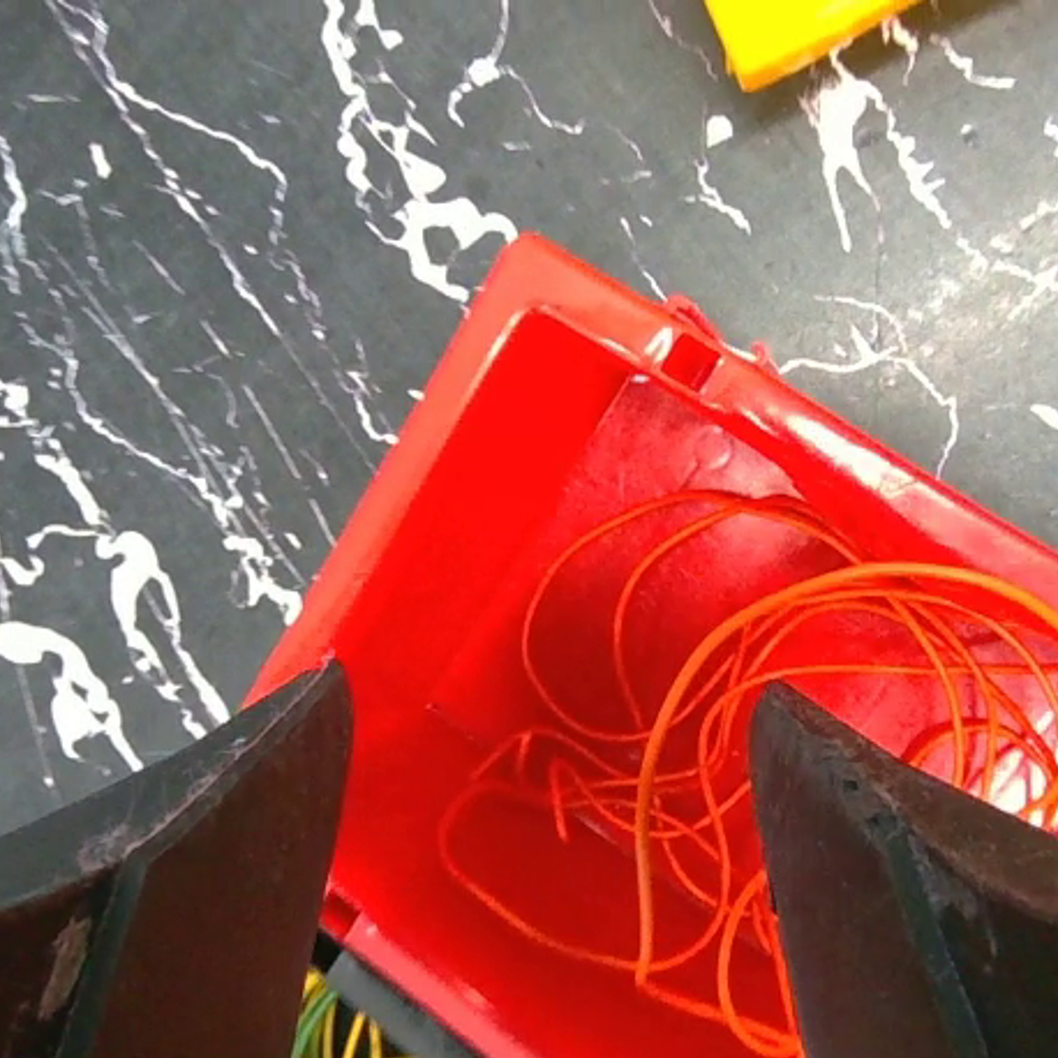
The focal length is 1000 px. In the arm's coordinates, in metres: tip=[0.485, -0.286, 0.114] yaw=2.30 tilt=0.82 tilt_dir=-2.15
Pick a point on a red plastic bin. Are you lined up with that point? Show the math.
Red plastic bin: pixel (592, 410)
Where the gripper would land if it went straight down: (644, 609)
Error right in the picture ≈ -0.010 m
Error up in the picture ≈ 0.045 m
Picture right, in the arm's axes = (cos(yaw), sin(yaw)) = (cos(2.30), sin(2.30)) = (-0.666, 0.746)
Picture up, in the arm's axes = (-sin(yaw), cos(yaw)) = (-0.746, -0.666)
Move = error right × picture right + error up × picture up = -0.010 × (-0.666, 0.746) + 0.045 × (-0.746, -0.666) = (-0.027, -0.037) m
Goal = tip + move = (0.485, -0.286) + (-0.027, -0.037) = (0.458, -0.323) m
Distance to move = √((-0.027)² + (-0.037)²) = 0.046 m
Lined up (within 0.02 m)? 0.046 ≥ 0.02, so no
